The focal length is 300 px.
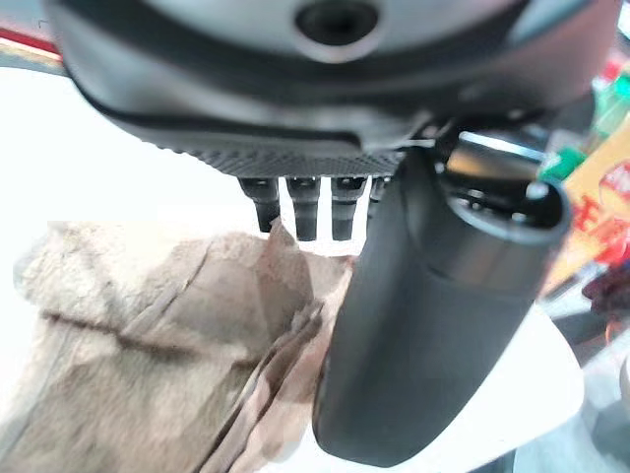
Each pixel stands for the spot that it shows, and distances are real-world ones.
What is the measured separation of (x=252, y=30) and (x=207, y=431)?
0.139 meters

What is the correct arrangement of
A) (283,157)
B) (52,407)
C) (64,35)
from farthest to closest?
(52,407), (283,157), (64,35)

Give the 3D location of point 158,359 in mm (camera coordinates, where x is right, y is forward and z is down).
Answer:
(-77, 135, 50)

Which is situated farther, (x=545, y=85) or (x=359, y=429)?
(x=359, y=429)

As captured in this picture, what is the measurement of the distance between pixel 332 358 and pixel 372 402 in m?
0.015

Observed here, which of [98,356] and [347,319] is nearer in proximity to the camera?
[347,319]

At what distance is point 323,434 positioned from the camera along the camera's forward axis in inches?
3.68

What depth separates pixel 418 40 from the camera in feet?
0.141

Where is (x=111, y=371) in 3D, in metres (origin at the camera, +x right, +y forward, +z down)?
(-0.093, 0.128, 0.053)

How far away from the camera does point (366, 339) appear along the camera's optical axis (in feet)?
0.219

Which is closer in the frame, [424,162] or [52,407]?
[424,162]

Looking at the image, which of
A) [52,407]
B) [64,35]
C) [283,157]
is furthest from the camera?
[52,407]

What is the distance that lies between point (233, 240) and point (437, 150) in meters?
0.157

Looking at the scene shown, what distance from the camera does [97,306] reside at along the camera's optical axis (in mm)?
141

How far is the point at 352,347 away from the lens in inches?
2.82

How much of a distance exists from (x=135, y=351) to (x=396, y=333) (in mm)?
129

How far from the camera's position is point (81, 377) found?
0.409 ft

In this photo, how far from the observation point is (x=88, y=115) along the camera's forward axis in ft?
0.665

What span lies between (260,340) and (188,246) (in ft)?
0.246

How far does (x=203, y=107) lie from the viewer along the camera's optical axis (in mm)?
51

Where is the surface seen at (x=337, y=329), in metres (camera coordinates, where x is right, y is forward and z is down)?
(0.002, 0.082, 0.022)

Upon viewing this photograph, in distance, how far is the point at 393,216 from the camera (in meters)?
0.061

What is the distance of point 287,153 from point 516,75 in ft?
0.146
